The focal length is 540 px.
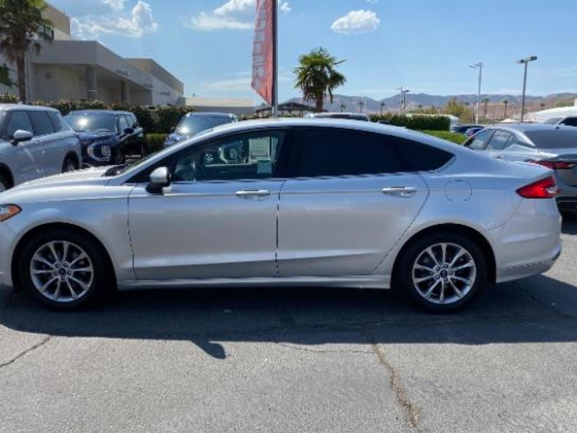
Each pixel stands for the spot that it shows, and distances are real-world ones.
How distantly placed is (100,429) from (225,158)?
242 centimetres

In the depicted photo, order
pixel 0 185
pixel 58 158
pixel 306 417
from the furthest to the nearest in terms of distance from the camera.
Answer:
pixel 58 158 > pixel 0 185 > pixel 306 417

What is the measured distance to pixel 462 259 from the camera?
181 inches

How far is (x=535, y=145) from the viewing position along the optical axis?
27.9 ft

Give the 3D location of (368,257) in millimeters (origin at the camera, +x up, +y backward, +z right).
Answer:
(-340, -4511, 660)

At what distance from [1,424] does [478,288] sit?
11.8 ft

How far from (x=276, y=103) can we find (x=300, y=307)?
36.9 ft

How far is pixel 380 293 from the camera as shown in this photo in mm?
5158

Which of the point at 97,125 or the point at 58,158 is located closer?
the point at 58,158

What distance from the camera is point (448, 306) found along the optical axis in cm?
461

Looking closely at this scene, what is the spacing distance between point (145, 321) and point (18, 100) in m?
28.9

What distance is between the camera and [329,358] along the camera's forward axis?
3.78m

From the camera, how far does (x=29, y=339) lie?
4.02 metres

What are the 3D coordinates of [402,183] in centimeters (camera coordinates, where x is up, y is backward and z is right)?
(27, -449, 93)

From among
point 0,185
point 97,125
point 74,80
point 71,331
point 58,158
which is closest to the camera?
point 71,331

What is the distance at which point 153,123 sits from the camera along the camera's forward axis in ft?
85.6

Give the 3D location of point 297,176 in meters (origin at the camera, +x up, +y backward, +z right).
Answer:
(0.33, -4.49, 0.08)

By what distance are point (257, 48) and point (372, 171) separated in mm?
11667

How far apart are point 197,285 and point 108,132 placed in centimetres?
1051

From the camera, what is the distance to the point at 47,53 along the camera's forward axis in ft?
116

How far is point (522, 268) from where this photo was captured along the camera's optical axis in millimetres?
4630

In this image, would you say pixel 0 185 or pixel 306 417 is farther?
pixel 0 185

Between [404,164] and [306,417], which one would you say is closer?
[306,417]
